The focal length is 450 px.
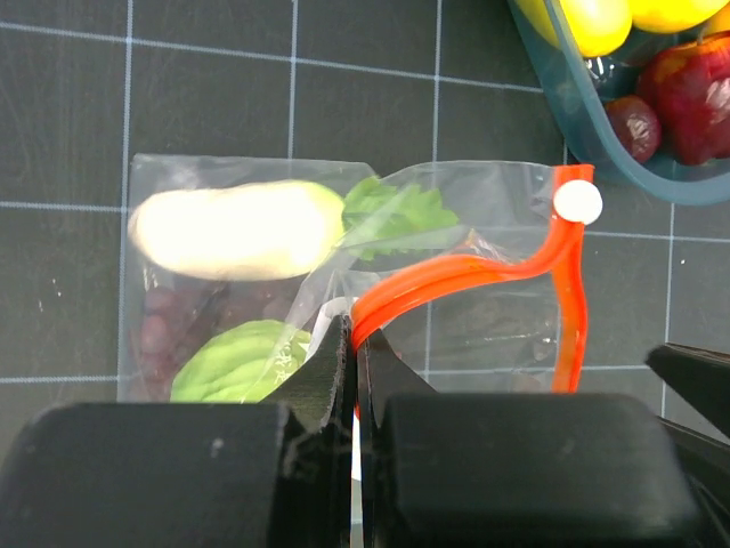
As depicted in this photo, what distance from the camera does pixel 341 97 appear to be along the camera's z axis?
31.1 cm

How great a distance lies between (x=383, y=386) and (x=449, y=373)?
257 millimetres

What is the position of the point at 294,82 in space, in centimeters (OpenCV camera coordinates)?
(-4.9, -13.2, 30.4)

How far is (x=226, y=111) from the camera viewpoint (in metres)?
0.30

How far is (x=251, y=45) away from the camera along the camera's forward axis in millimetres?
298

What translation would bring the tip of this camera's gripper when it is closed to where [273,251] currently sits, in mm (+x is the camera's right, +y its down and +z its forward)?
(-56, -34, 135)

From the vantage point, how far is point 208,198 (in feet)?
0.94

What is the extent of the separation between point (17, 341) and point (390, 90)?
293 mm

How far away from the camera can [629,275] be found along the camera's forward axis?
363 millimetres

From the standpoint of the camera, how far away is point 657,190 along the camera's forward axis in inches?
10.93

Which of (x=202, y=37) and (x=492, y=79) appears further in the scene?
(x=492, y=79)

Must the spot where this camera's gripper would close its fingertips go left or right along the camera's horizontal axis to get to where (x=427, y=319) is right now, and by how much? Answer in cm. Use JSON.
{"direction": "right", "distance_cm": 4.8}

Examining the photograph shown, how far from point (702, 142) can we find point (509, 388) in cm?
22.1

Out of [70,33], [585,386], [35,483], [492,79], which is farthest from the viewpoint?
[585,386]

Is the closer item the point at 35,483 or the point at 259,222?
the point at 35,483

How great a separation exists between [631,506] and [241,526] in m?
0.03

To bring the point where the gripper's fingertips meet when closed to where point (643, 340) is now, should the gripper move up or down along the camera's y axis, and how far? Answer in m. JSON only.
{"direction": "down", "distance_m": 0.035}

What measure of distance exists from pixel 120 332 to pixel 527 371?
11.49 inches

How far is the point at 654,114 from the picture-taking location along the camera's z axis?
30.5 cm

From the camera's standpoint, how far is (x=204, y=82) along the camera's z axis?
0.29 m

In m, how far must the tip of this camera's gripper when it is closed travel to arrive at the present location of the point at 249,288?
0.16

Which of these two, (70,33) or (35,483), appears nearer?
(35,483)

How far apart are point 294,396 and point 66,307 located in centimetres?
26.1

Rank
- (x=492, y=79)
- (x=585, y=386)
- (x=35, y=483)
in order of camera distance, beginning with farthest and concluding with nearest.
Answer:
1. (x=585, y=386)
2. (x=492, y=79)
3. (x=35, y=483)

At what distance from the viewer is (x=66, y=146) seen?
0.906ft

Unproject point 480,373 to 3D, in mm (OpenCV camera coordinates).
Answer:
(87, 74, 338)

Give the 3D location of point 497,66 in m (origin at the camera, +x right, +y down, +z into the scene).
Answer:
(0.099, -0.158, 0.335)
